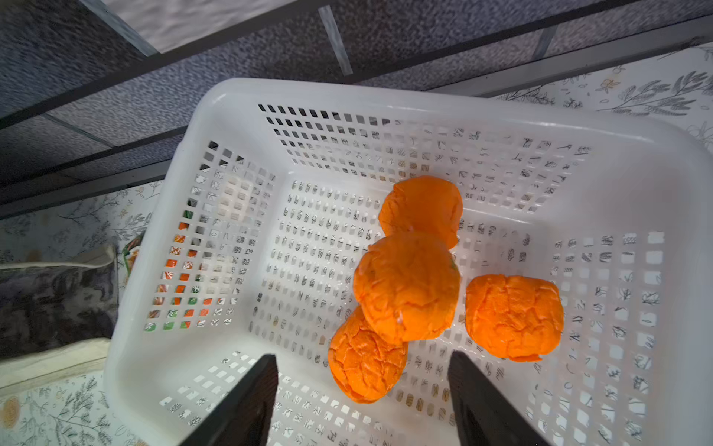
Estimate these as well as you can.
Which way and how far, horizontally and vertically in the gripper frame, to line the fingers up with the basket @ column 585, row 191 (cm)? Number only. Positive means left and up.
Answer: [-15.9, 2.9]
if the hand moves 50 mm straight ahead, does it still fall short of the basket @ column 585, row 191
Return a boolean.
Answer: true
